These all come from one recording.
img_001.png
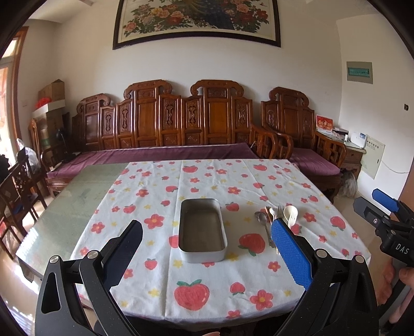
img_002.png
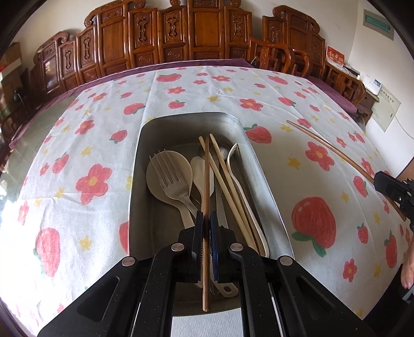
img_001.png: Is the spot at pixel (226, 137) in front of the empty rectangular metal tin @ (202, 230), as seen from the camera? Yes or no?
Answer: No.
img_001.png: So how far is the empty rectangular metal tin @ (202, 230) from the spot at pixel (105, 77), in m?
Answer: 1.83 meters.
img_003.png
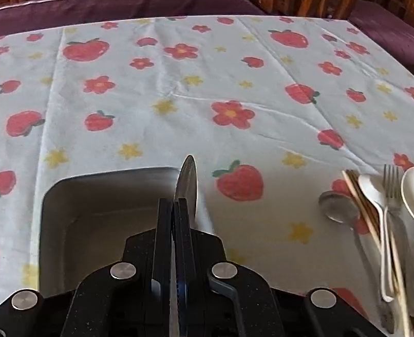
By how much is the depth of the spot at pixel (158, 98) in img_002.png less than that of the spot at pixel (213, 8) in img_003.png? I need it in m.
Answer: 0.58 meters.
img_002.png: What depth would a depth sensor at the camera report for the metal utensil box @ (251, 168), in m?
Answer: 0.17 meters.
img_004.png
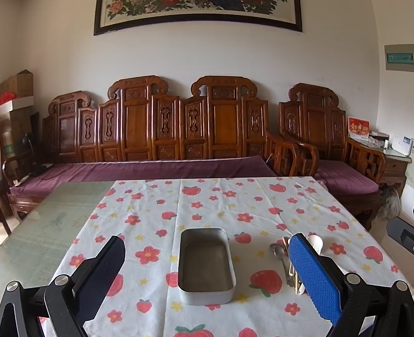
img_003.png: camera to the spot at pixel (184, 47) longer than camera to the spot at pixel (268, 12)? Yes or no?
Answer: No.
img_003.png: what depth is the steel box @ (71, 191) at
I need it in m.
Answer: 0.24 meters.
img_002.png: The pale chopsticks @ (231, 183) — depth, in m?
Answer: 0.18 meters.
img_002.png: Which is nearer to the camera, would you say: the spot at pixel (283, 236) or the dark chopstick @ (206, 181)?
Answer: The spot at pixel (283, 236).
